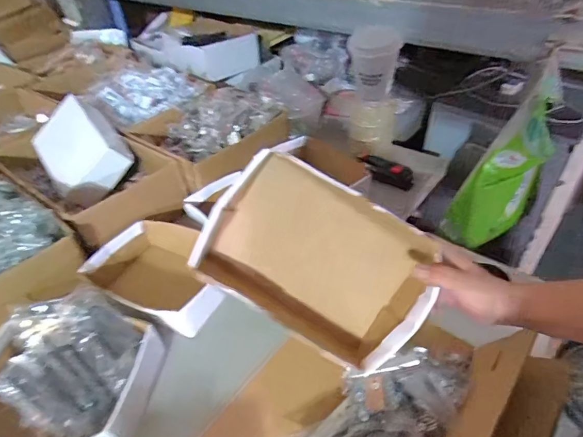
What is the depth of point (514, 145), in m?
0.783
